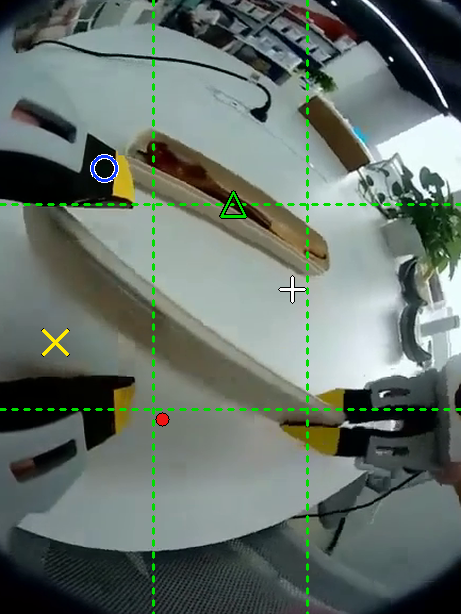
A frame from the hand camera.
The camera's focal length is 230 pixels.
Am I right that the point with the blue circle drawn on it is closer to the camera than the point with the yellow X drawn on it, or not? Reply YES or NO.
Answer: YES.
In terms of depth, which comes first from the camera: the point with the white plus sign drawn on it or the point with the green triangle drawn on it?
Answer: The point with the green triangle drawn on it.
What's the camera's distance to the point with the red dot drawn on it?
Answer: 0.128 meters.
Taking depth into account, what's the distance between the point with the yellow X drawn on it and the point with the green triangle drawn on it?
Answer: 0.172 meters.
